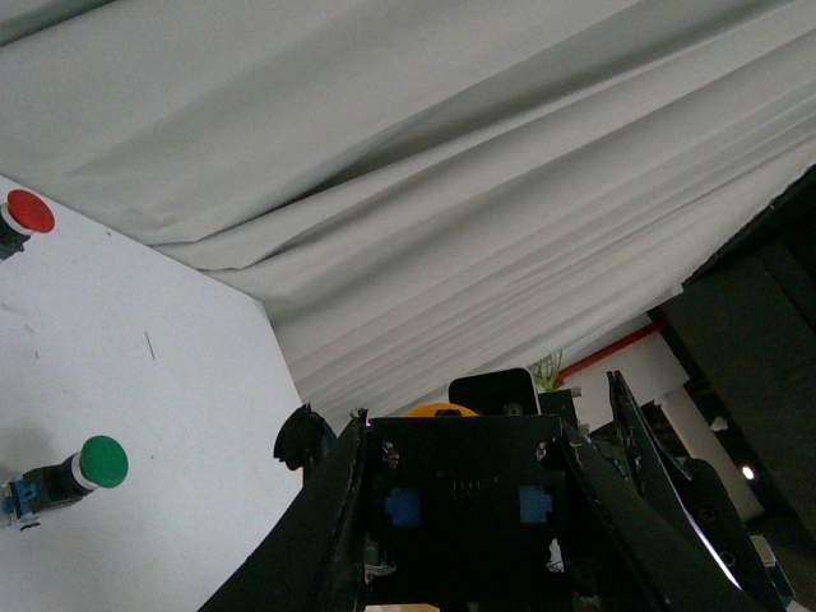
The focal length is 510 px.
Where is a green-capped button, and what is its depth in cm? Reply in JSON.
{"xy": [103, 458], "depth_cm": 34.6}
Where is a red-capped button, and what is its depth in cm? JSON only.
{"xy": [29, 211], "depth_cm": 39.8}
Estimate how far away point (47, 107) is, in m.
0.430
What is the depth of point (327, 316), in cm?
102.1
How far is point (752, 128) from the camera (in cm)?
107.5
